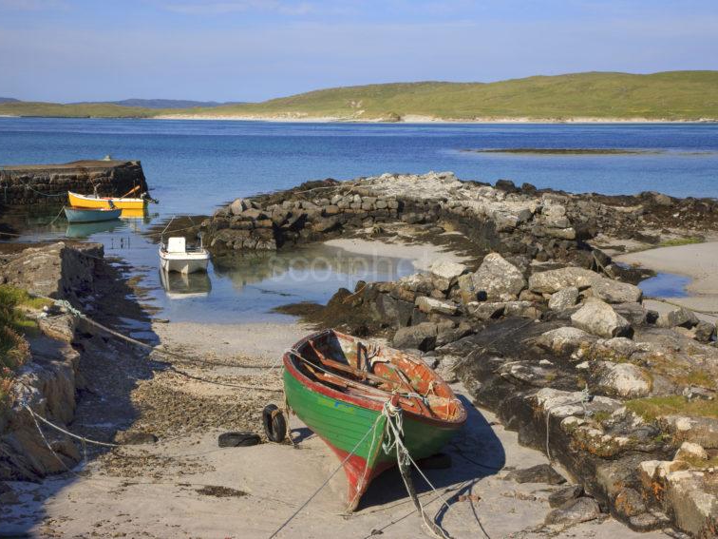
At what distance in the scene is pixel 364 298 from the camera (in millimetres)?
19468

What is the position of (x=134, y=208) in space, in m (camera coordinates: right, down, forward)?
(-10.89, -2.95, 39.38)

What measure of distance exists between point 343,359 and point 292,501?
4.00 metres

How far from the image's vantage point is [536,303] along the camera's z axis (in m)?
17.7

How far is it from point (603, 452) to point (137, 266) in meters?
19.5

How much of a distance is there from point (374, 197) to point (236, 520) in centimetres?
2900

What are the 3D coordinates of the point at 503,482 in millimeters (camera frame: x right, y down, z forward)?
(1786, 2623, 10002)

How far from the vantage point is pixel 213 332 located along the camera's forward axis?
17.9 m

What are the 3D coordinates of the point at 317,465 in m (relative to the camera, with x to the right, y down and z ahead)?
(-0.53, 2.53, 10.49)

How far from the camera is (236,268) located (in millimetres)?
26843

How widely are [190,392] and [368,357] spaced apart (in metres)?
2.95

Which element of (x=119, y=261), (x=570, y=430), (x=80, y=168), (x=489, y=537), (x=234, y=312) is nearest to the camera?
(x=489, y=537)

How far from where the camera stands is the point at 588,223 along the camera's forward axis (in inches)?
1152

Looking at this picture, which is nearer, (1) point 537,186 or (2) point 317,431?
(2) point 317,431

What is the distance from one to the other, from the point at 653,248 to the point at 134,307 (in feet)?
58.6

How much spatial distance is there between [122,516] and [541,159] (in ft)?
227

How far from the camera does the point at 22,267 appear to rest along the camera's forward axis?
693 inches

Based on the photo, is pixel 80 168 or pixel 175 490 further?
pixel 80 168

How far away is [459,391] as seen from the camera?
44.8ft

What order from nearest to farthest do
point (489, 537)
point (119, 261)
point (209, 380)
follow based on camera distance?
point (489, 537) → point (209, 380) → point (119, 261)

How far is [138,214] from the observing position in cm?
3926

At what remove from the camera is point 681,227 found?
32.4m

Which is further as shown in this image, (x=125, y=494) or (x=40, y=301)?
(x=40, y=301)
